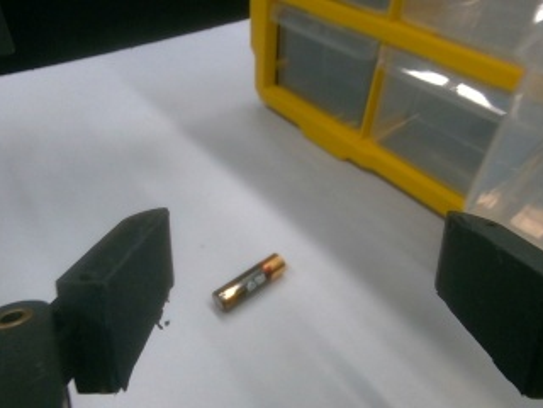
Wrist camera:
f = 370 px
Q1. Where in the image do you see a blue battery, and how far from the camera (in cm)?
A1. I can't see the blue battery here.

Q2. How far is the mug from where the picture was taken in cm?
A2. I can't tell, because I don't see any mug.

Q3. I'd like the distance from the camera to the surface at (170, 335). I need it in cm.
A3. It's about 20.8 centimeters away.

